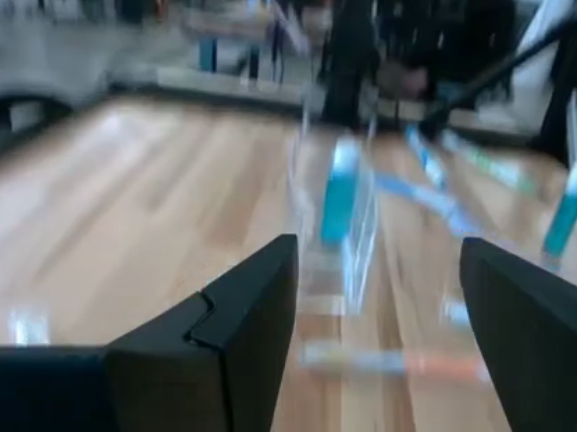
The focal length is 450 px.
[request] Is the container @ <344, 216> left or right of the robot hand?
(A) left
(B) right
[reply] A
[request] What's the approach distance from the fingertips to the container @ <344, 216>?
(A) 719 mm
(B) 1142 mm
(C) 285 mm
(D) 453 mm
[reply] C
